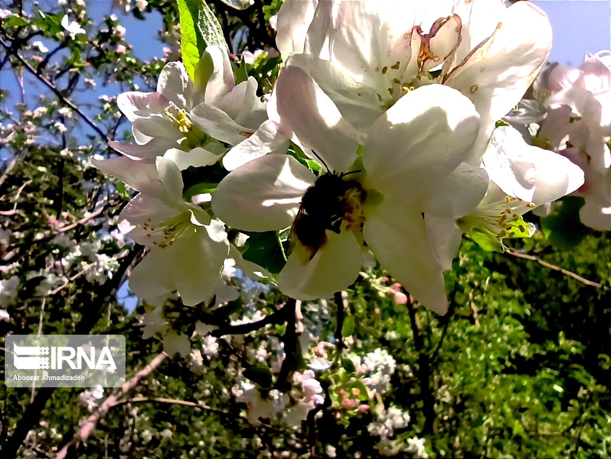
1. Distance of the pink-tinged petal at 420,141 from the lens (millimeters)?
Somewhere near 102 millimeters.
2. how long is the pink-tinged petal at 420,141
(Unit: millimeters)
I'd put the pink-tinged petal at 420,141 at 22 millimeters.
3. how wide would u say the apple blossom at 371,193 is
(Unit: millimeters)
The apple blossom at 371,193: about 48 millimeters.
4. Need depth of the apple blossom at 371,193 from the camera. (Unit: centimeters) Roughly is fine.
That's 11 centimeters.
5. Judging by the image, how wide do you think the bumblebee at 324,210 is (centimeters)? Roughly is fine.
About 1 centimeter, judging by the image.
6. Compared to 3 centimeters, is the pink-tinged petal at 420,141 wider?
No
